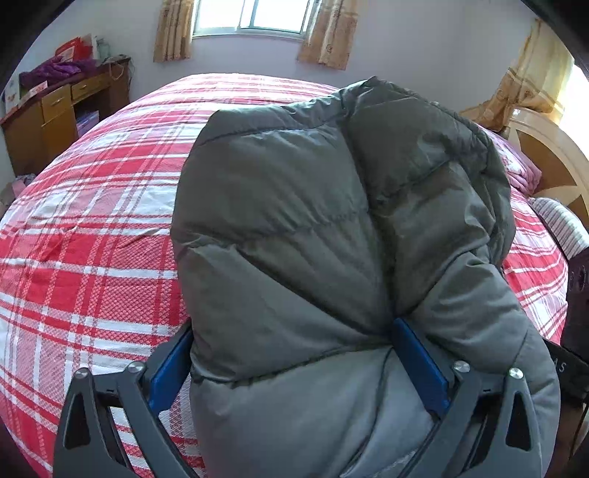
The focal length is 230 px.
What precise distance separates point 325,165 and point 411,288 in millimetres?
70

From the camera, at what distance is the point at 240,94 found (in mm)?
474

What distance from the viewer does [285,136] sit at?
9.4 cm

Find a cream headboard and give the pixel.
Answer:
[552, 146]

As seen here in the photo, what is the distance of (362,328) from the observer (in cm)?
10.0

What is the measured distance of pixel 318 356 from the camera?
0.089 m

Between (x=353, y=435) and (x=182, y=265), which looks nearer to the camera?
(x=353, y=435)

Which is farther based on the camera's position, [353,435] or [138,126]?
[138,126]

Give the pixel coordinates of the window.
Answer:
(254,14)

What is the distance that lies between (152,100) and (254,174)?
604mm

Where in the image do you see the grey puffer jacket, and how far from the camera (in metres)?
(294, 220), 0.093 metres

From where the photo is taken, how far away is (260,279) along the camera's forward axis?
87 mm

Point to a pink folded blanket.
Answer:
[522,172]

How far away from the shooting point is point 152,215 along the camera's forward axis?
162mm

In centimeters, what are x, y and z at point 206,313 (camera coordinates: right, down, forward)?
(-3.6, 2.4, 8.4)

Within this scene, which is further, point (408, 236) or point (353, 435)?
point (408, 236)

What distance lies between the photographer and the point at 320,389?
7.8cm

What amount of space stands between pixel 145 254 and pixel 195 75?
1162mm

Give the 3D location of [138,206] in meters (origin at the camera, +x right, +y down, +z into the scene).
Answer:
(-0.141, -0.042, 0.163)

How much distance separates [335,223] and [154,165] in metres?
0.221

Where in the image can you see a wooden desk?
(55, 117)

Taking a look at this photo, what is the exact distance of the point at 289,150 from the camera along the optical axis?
0.093m
